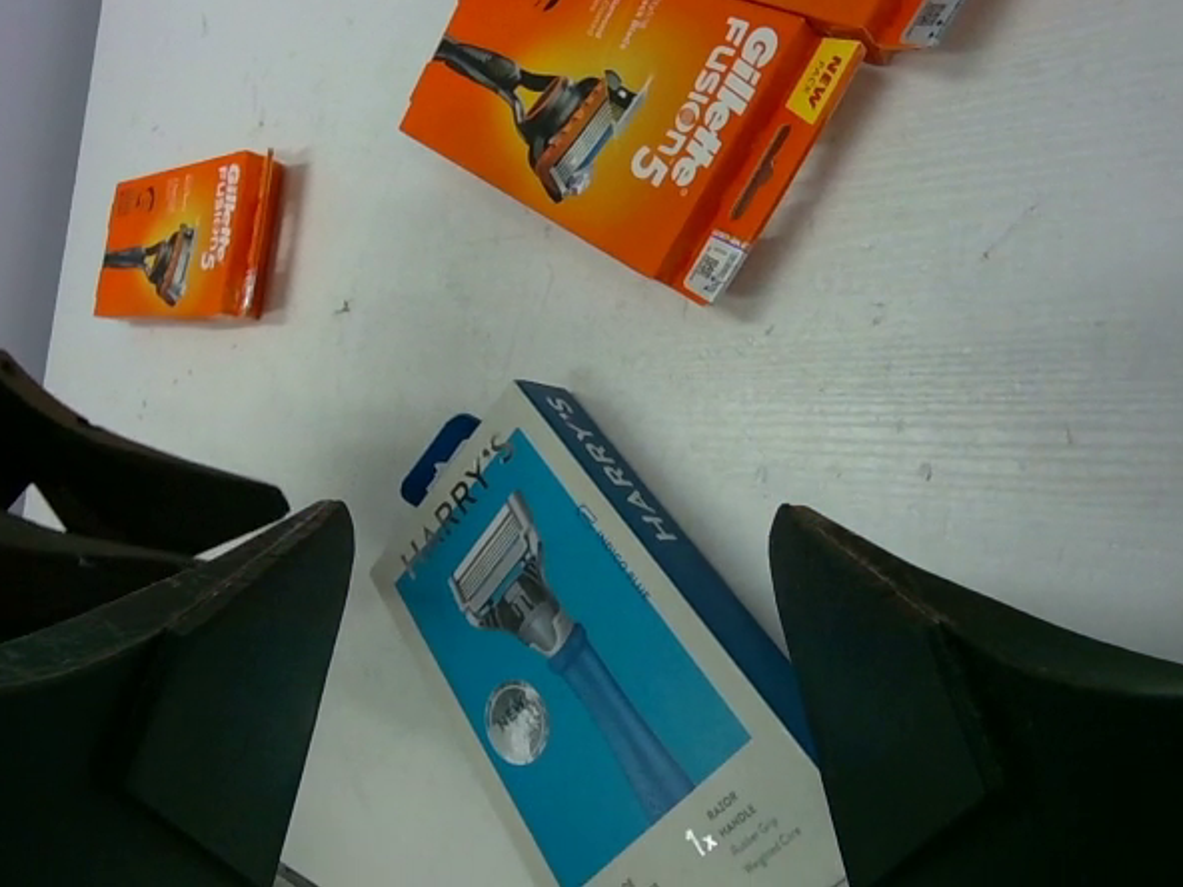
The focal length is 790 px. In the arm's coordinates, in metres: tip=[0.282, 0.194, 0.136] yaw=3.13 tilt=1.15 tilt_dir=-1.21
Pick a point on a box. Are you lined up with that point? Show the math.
Box: pixel (620, 700)
Where the gripper would land, going straight down: (815, 518)
Gap right in the picture ≈ -0.052 m
Gap up in the picture ≈ -0.059 m
Picture right, in the arm's axes = (cos(yaw), sin(yaw)) = (cos(3.13), sin(3.13)) = (-1.000, 0.012)
Picture up, in the arm's axes = (-sin(yaw), cos(yaw)) = (-0.012, -1.000)
Move = gap right * picture right + gap up * picture up = -0.052 * (-1.000, 0.012) + (-0.059) * (-0.012, -1.000) = (0.053, 0.058) m
Target = tip + move = (0.282, 0.194) + (0.053, 0.058) = (0.335, 0.252) m
Length of the move = sqrt(0.053^2 + 0.058^2) = 0.079 m
Lined up (within 0.02 m)? 0.079 >= 0.02, so no
